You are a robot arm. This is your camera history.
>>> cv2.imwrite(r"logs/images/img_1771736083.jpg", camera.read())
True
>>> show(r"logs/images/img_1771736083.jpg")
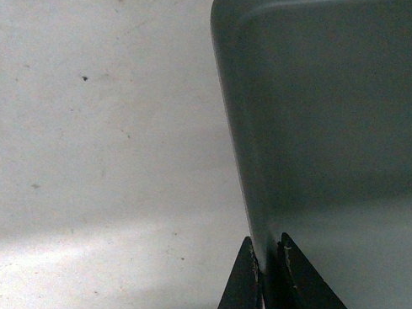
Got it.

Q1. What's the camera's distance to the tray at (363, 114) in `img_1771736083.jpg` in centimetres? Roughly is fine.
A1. 13

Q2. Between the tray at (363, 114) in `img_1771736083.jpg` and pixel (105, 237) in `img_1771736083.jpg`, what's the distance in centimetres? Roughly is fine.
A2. 11

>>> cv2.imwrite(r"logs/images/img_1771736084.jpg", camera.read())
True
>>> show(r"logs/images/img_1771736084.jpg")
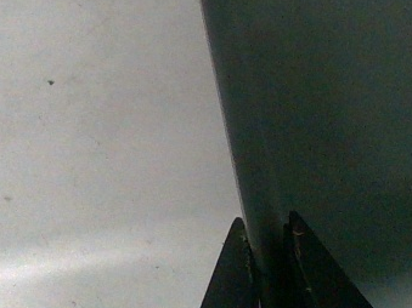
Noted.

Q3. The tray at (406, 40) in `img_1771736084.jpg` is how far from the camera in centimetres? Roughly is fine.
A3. 12

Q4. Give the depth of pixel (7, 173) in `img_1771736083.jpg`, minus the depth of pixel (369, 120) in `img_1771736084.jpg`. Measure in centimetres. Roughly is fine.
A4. 4

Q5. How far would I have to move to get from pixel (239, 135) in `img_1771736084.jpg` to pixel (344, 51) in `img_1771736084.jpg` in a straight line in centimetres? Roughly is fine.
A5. 4

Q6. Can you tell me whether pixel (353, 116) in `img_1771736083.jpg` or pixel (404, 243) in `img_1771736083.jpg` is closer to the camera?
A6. pixel (404, 243) in `img_1771736083.jpg`

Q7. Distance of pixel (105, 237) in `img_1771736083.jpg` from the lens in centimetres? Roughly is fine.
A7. 13

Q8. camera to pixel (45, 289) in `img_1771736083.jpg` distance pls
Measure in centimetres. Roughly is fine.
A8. 13

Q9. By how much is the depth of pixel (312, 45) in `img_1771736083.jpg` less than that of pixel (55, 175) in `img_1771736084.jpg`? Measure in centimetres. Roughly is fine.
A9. 6

